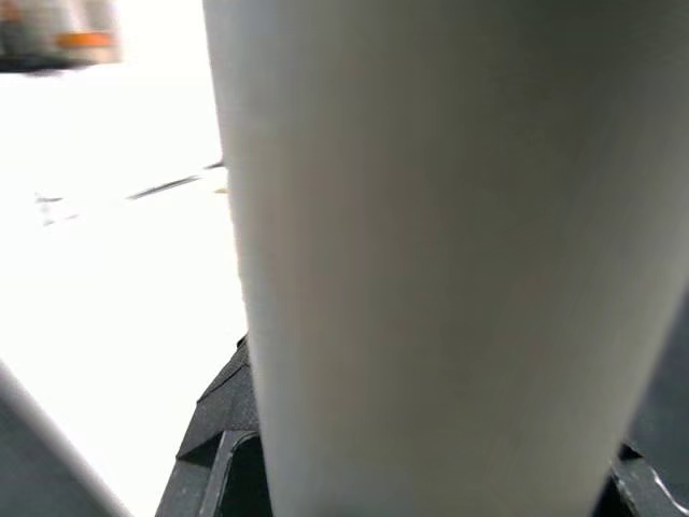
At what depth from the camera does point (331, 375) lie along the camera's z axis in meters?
0.05

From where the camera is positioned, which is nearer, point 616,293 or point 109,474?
point 616,293

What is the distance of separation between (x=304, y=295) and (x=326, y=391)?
13mm

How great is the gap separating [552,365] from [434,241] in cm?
2.2

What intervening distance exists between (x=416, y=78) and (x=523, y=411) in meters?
0.04

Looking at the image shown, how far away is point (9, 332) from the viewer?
0.987ft

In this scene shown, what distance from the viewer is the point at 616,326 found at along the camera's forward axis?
0.05m

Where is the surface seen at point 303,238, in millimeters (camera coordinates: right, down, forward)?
(-5, -2, 47)

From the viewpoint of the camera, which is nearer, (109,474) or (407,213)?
(407,213)

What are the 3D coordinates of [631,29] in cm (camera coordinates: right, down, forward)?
(2.4, -1.9, 3.7)

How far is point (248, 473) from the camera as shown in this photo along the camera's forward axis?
6.2cm

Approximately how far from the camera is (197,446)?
0.208 feet

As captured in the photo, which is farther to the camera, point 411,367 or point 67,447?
point 67,447

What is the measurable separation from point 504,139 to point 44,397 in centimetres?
30.2

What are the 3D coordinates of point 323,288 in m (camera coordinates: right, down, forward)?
(-0.003, 0.004, 0.048)

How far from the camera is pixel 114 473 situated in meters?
0.21

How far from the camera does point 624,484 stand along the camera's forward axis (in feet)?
0.20

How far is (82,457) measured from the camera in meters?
0.22

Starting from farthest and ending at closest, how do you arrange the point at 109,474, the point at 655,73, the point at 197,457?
the point at 109,474 → the point at 197,457 → the point at 655,73

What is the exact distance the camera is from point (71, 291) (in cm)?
35.6

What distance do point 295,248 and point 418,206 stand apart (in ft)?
0.05

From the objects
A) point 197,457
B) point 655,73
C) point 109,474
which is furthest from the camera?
point 109,474
